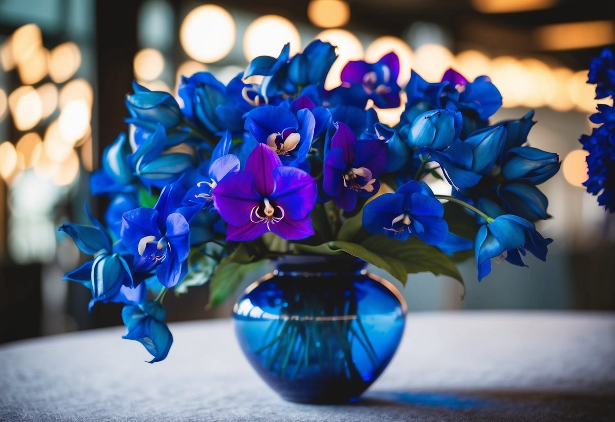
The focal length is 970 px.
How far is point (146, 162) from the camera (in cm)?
93.2
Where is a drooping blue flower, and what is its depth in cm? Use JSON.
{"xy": [104, 266], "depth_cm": 86.8}
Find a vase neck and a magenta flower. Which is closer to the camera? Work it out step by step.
Vase neck: at (319, 265), depth ≈ 96.6 cm
Magenta flower: at (266, 199), depth ≈ 83.2 cm
Depths: 83.2 < 96.6
Closer: magenta flower
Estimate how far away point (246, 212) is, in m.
0.833
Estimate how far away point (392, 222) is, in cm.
86.6
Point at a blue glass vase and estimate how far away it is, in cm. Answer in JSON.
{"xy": [319, 326], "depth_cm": 93.2}
